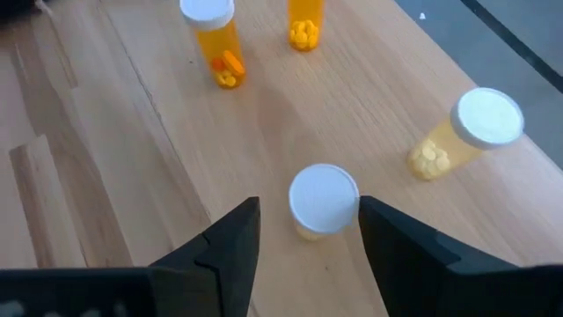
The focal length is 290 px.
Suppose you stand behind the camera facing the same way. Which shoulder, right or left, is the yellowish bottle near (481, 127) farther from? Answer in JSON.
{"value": "left"}
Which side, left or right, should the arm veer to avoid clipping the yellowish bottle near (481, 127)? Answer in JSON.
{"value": "left"}
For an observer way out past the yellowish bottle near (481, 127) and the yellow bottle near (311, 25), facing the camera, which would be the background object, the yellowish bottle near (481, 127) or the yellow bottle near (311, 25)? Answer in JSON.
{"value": "the yellowish bottle"}
